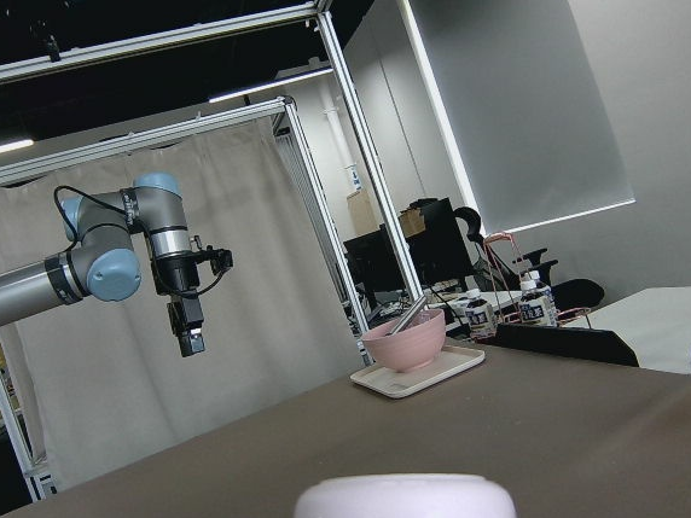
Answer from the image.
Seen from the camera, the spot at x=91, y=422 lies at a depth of 1.80 m.
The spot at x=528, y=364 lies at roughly 0.99 m from the camera.
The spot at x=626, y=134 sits 3.07 m from the camera.
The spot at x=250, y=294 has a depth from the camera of 1.98 m.
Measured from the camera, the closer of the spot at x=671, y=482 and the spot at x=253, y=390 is the spot at x=671, y=482.
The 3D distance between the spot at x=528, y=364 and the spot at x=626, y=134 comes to 2.58 m.
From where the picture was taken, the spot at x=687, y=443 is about 0.55 m away.
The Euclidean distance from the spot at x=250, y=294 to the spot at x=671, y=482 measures 1.61 m.
